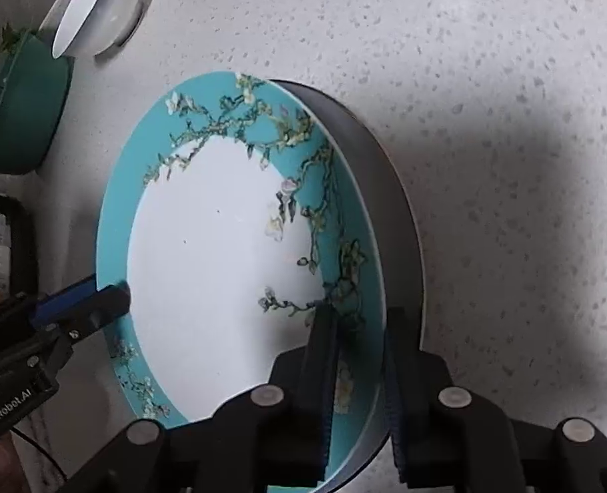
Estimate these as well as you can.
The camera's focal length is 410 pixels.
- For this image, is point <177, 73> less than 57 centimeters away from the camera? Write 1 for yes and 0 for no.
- 1
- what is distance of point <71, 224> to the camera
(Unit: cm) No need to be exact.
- Around 31 centimeters.
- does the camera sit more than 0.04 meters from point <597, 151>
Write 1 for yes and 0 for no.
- 1
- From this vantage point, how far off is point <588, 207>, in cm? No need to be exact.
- Its depth is about 10 centimeters.
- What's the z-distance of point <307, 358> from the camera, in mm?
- Around 102 millimeters.
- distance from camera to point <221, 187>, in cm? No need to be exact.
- It's 17 centimeters away.
